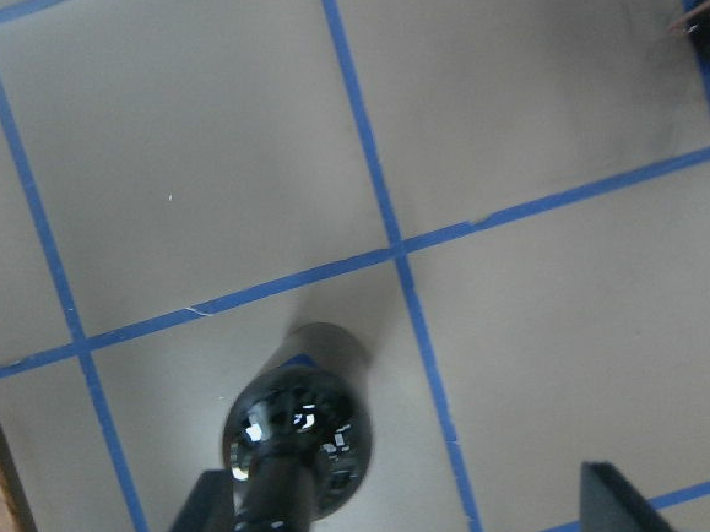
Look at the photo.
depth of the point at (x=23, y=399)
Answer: Its depth is about 0.422 metres.
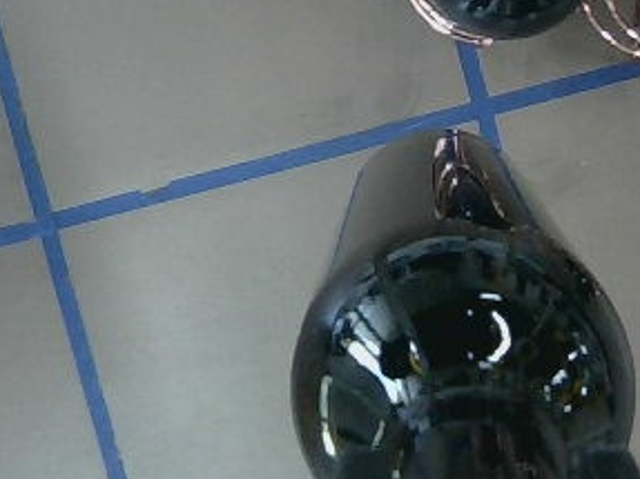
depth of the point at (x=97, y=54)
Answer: Its depth is about 0.559 metres.
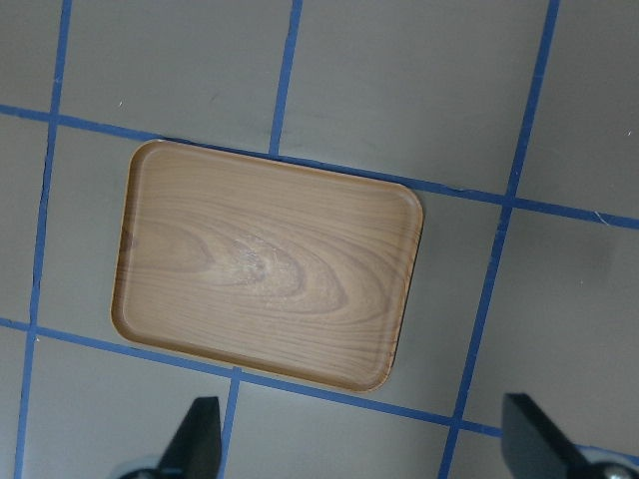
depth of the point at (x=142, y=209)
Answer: Its depth is about 0.497 metres.
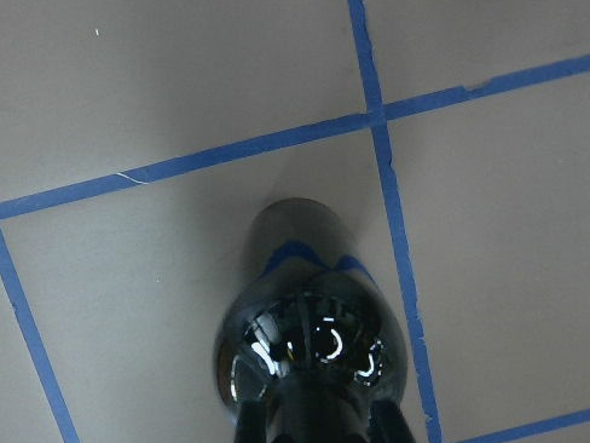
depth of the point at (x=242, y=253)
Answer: Its depth is about 0.348 metres.
